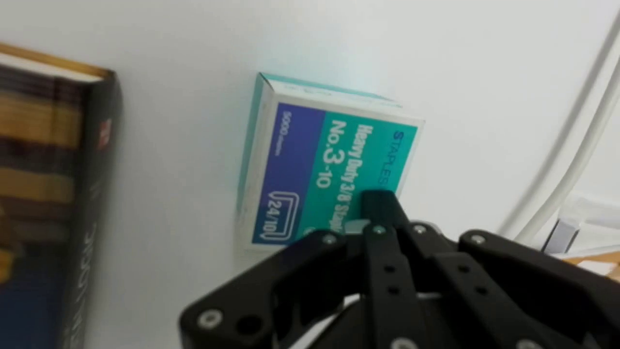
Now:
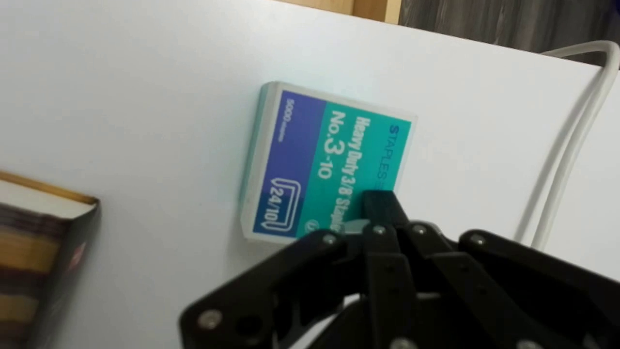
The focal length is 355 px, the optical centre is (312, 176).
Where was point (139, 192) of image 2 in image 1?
[158, 62]
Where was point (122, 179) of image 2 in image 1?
[136, 47]
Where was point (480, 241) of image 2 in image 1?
on the gripper
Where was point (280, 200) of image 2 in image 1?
moved
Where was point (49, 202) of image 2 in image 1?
[60, 71]
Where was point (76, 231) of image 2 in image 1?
[97, 101]
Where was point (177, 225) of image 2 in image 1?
[205, 100]
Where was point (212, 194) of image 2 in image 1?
[240, 61]
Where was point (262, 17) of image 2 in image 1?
out of view
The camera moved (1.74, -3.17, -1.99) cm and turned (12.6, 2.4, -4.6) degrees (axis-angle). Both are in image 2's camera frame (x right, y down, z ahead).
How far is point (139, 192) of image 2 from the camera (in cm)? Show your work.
Same point in image 1: (158, 62)
Lens distortion: small
Without the rotation = (158, 62) rotated by (-12.6, -2.4, 4.6) degrees = (154, 130)
Disparity in y = 130 − 192 = -62 px
Pixels from centre = 130 − 176 = -46 px
Depth = (focal length × move down − pixels from centre × move ahead) / disparity = (355 × (-3.17) − (-46) × (-1.99)) / (-62) = (-1125.35 − 91.54) / (-62) = -1216.89 / (-62) = 19.6 cm
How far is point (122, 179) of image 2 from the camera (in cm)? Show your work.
Same point in image 1: (136, 47)
Lens distortion: small
Without the rotation = (136, 47) rotated by (-12.6, -2.4, 4.6) degrees = (135, 115)
Disparity in y = 115 − 179 = -64 px
Pixels from centre = 115 − 176 = -61 px
Depth = (focal length × move down − pixels from centre × move ahead) / disparity = (355 × (-3.17) − (-61) × (-1.99)) / (-64) = (-1125.35 − 121.39) / (-64) = -1246.74 / (-64) = 19.5 cm
